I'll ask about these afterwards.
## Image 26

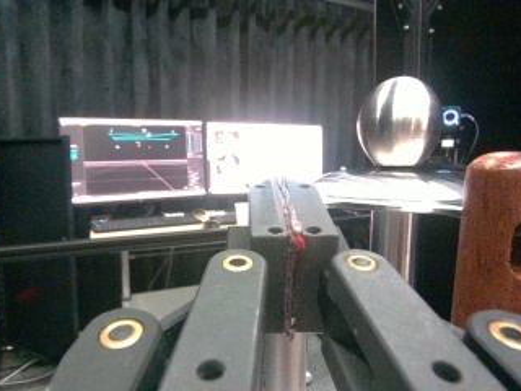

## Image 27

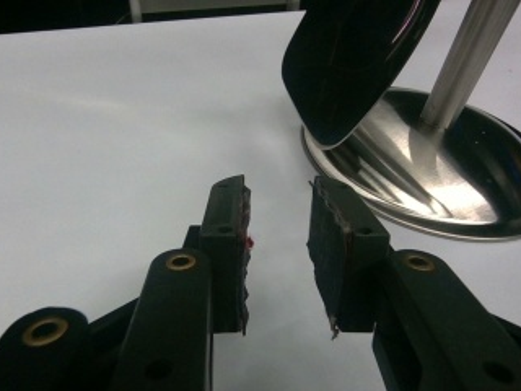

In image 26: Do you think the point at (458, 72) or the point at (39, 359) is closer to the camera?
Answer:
the point at (458, 72)
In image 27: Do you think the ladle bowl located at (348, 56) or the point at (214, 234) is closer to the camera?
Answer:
the point at (214, 234)
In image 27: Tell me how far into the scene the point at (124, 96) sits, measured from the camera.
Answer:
0.8 feet
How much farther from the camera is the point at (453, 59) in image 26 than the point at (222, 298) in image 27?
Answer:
4.1 feet
